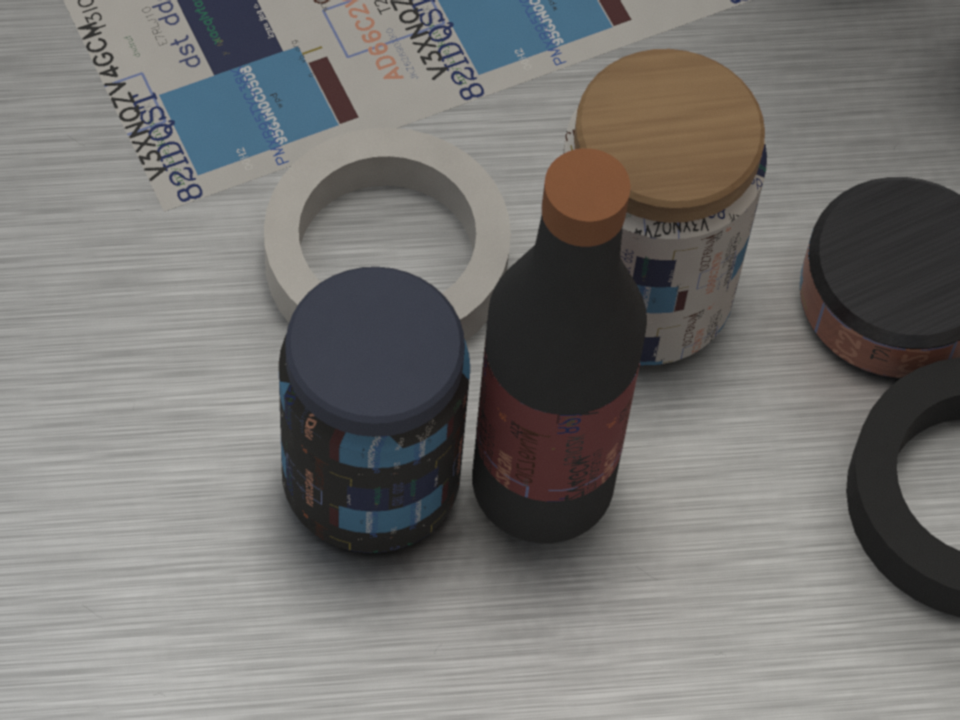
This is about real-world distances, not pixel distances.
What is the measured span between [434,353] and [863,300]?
214mm

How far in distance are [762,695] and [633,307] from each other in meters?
0.191

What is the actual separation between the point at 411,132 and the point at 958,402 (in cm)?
26.3

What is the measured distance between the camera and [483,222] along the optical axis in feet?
4.045

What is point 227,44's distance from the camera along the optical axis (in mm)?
1300

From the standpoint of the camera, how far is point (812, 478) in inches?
47.58

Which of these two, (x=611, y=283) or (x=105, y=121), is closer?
(x=611, y=283)

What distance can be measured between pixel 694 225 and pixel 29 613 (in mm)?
310

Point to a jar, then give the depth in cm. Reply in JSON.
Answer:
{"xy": [679, 185], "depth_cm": 112.1}

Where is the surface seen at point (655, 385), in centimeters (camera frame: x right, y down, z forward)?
(7.5, 1.1, 122.6)

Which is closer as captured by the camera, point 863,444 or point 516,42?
point 863,444

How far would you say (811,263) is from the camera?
1222 millimetres

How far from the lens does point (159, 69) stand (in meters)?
1.291

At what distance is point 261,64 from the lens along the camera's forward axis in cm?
129.5

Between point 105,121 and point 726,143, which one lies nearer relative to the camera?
point 726,143

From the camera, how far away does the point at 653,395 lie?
1.224 metres

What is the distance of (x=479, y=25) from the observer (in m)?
1.311

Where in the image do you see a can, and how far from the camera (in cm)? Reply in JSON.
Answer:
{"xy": [886, 275], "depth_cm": 121.7}

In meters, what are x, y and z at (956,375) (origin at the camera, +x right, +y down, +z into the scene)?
(0.200, 0.007, 1.208)
